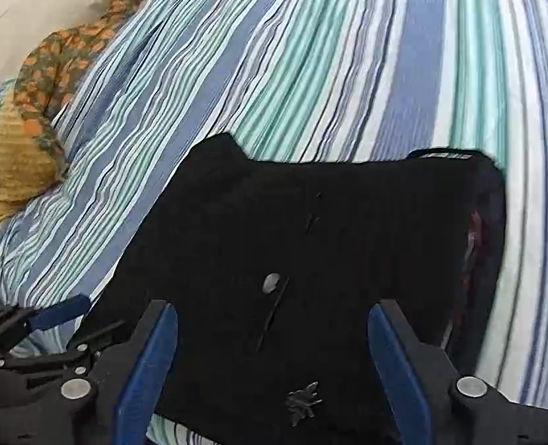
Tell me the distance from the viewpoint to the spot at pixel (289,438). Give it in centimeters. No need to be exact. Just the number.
18
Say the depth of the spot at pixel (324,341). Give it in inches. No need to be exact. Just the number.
8
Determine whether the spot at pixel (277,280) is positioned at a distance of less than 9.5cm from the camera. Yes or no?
No.
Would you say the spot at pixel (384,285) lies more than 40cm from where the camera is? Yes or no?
No.
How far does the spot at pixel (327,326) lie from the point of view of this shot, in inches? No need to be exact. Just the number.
8
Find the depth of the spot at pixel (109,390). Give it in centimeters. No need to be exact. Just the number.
8
